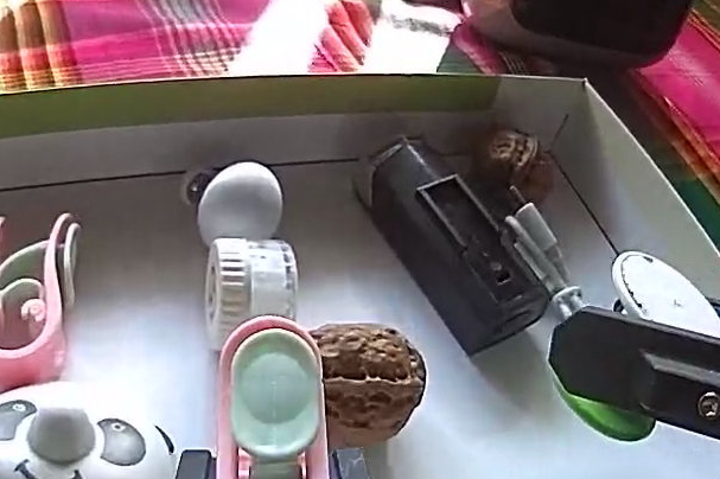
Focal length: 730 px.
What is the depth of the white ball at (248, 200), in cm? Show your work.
True size: about 2.3 cm
Edge pixels: (197, 205), (282, 198)
Apparent size = sqrt((282 - 197)^2 + (205 - 198)^2) = 85 px
Depth = focal length * true size / apparent size = 730 * 2.3 / 85 = 19.8 cm
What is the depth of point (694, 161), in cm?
28.3
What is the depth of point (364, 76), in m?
0.210
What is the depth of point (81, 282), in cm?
18.9
